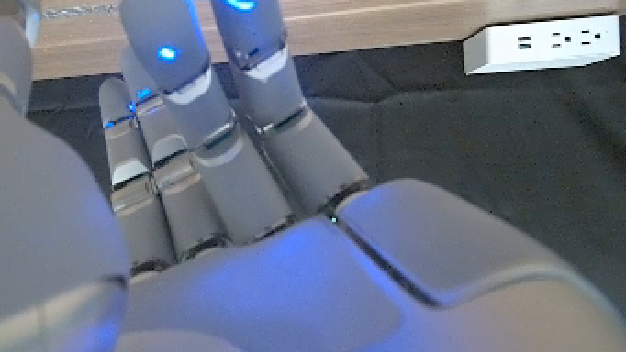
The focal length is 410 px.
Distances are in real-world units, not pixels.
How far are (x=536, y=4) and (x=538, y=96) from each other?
0.171 metres

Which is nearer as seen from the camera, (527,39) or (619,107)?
(527,39)

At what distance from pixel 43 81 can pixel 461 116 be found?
2.134 ft

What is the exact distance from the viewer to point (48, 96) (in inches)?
23.45

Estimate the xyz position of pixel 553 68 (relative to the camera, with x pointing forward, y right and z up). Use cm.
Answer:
(65.9, 30.4, 13.5)

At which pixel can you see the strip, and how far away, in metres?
[546,43], 0.587 metres

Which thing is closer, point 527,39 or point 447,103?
point 527,39

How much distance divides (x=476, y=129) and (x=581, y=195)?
14.7 cm

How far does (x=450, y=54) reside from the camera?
2.135 ft

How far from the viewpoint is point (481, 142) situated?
0.658 m

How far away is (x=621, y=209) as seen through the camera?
0.668 meters

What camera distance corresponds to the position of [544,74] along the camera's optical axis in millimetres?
660

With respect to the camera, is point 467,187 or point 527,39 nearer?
point 527,39

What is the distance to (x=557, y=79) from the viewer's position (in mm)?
661

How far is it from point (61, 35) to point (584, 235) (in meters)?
0.710

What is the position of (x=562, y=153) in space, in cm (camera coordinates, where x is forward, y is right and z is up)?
(66.5, 31.4, 3.1)

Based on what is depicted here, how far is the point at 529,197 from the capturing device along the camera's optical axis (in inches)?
26.08

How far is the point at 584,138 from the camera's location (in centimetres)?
66.5
